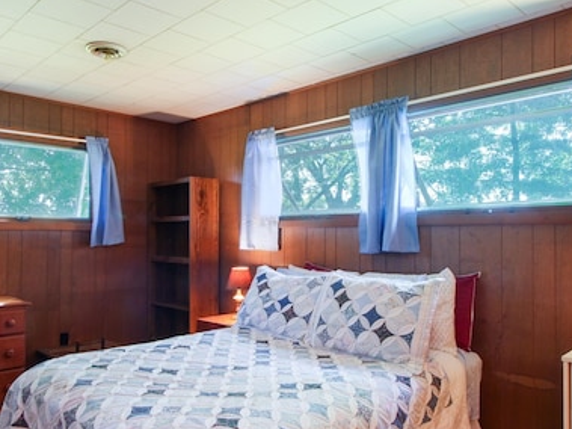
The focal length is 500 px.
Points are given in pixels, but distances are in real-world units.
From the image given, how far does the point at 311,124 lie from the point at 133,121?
1.79 m

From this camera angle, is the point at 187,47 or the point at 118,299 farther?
the point at 118,299

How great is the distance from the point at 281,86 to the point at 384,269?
60.3 inches

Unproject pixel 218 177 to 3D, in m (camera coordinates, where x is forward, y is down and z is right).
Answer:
(4.40, -0.32, -0.60)

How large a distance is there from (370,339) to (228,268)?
2084mm

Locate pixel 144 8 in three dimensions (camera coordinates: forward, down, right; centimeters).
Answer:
(250, -100, -70)

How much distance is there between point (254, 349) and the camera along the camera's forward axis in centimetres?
251

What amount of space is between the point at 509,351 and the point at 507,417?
0.35m

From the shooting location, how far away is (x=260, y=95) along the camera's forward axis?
395 centimetres

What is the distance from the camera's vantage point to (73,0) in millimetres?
2400

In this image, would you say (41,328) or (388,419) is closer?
(388,419)

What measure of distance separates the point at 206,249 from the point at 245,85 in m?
1.37

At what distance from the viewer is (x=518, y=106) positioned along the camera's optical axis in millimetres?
2789

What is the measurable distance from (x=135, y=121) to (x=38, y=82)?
1086 mm

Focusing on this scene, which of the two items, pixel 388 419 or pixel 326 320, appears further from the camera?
pixel 326 320

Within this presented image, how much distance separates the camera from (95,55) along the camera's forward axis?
10.1ft

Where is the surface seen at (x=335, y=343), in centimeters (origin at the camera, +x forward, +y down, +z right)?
(246, 64, 24)

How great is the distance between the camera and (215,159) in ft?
14.6

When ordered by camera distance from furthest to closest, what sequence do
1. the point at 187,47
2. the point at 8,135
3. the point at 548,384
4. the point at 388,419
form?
the point at 8,135 → the point at 187,47 → the point at 548,384 → the point at 388,419

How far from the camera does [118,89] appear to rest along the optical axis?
12.3ft

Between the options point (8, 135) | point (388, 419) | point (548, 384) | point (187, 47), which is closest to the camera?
point (388, 419)

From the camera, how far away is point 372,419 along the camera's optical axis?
5.86ft

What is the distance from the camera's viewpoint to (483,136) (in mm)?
2898
